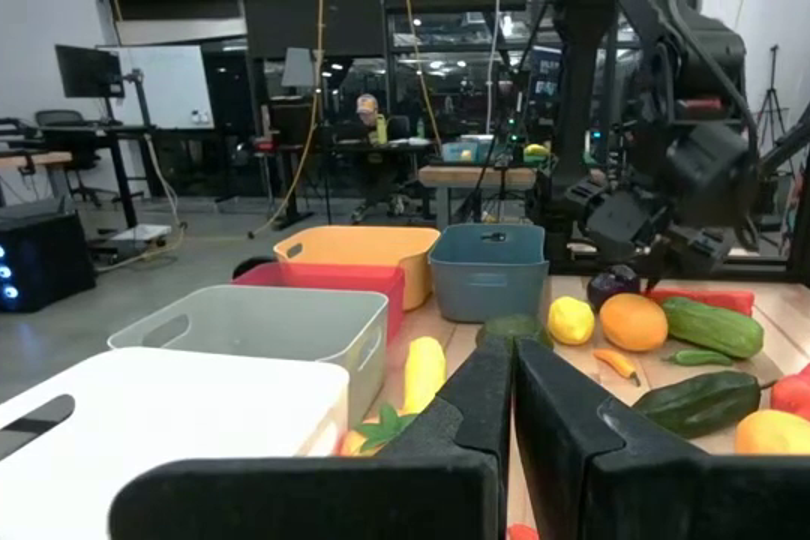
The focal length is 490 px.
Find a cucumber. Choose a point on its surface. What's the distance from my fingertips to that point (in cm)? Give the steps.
Where the fingertips would meet: pixel (508, 360), depth ~ 11.0 cm
Cucumber: pixel (710, 327), depth ~ 49.8 cm
Forward = object depth - fingertip depth = 49.8 - 11.0 = 38.8 cm
Right of the fingertips ~ 24.4 cm
Down from the fingertips ~ 3.5 cm
Total distance = sqrt(forward**2 + right**2 + down**2) = sqrt(38.8**2 + 24.4**2 + 3.5**2) = 46.0 cm
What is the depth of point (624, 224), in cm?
47.7
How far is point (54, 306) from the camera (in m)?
2.992
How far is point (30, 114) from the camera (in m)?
4.009
